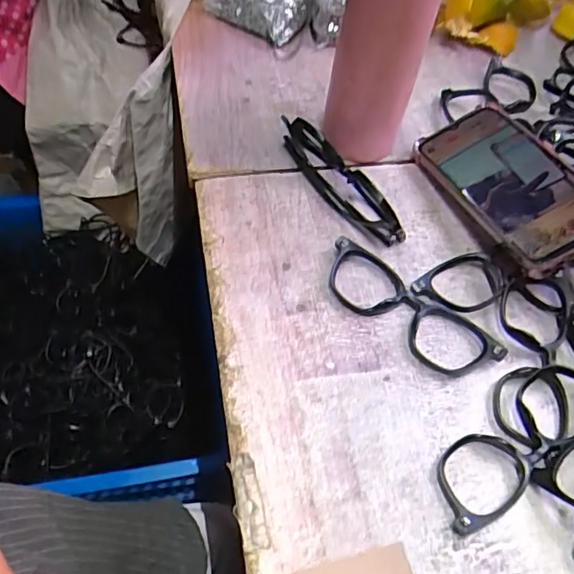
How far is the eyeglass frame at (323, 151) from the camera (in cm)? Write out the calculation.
Opposite edges: (281, 116), (404, 240)
Real size ≈ 13.7 cm
Apparent size = √((404 - 281)² + (240 - 116)²) = 175 px
Focal length ≈ 570 px
Depth = focal length × real size / apparent size = 570 × 13.7 / 175 = 44.6 cm
